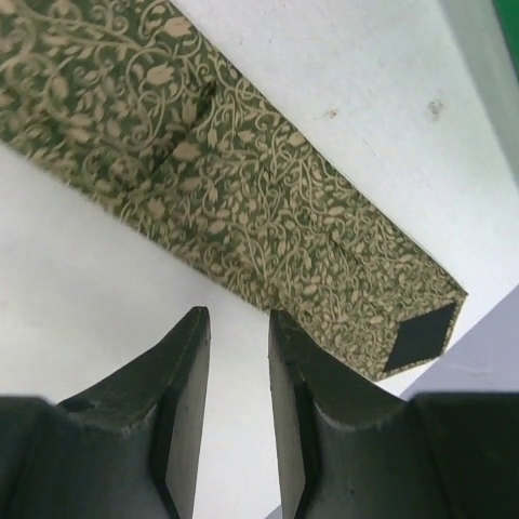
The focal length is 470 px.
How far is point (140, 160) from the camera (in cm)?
15.3
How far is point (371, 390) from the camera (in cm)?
8.1
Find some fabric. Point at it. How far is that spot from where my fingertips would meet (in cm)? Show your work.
Where the fingertips would meet: at (237, 316), depth ≈ 14.9 cm
Fabric: at (93, 80), depth ≈ 13.5 cm
Forward = object depth - fingertip depth = 13.5 - 14.9 = -1.4 cm
Right of the fingertips ≈ -4.1 cm
Down from the fingertips ≈ -7.0 cm
Total distance = √(forward² + right² + down²) = √((-1.4)² + (-4.1)² + (-7.0)²) = 8.2 cm
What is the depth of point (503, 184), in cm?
24.9
